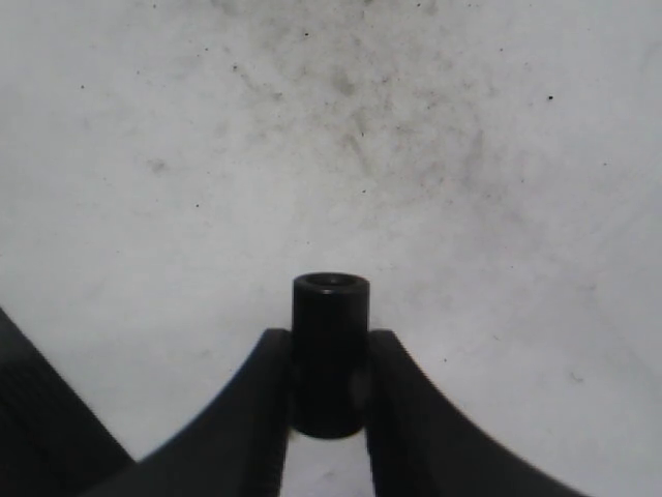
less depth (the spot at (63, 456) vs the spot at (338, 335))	The spot at (338, 335)
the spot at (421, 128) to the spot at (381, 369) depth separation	257 millimetres
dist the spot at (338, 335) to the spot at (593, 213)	327 millimetres
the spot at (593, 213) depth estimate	373 millimetres
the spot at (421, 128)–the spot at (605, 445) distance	257 millimetres
